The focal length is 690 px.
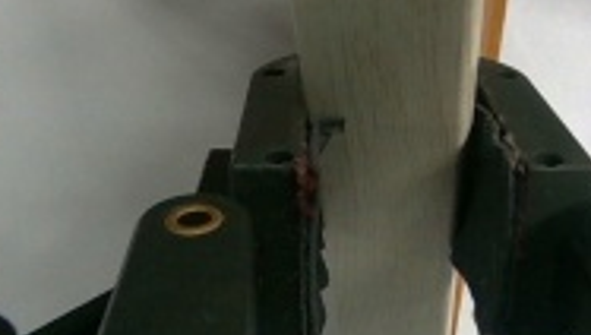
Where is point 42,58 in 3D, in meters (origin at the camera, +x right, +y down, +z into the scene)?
(-0.076, -0.033, 0.207)

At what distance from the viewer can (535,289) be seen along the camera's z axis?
0.080 m

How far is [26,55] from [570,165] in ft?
0.571

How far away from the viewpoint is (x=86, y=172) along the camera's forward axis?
0.628 feet

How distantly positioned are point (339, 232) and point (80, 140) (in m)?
0.119

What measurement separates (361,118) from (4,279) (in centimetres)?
11.9

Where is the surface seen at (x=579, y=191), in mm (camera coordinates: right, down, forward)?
(31, 3, 75)

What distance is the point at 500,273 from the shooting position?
0.265ft

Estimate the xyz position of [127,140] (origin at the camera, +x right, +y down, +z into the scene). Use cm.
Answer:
(-4.8, -0.8, 20.0)

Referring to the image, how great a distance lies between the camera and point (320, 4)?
7.8cm

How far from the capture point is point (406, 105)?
0.084 meters

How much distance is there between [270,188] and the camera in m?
0.077

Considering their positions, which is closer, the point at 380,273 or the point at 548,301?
the point at 548,301

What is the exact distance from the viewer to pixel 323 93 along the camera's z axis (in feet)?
0.281

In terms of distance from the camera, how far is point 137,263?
0.067 m

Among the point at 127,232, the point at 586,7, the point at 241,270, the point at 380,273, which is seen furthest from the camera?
the point at 586,7

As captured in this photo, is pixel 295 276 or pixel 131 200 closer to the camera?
pixel 295 276

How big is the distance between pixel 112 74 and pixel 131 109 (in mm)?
14

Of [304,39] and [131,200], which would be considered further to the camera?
[131,200]

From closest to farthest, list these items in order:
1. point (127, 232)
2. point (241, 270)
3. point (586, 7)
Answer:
point (241, 270)
point (127, 232)
point (586, 7)

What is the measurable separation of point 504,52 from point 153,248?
232mm

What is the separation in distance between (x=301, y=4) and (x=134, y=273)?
3.5 cm

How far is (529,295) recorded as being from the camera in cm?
8.0
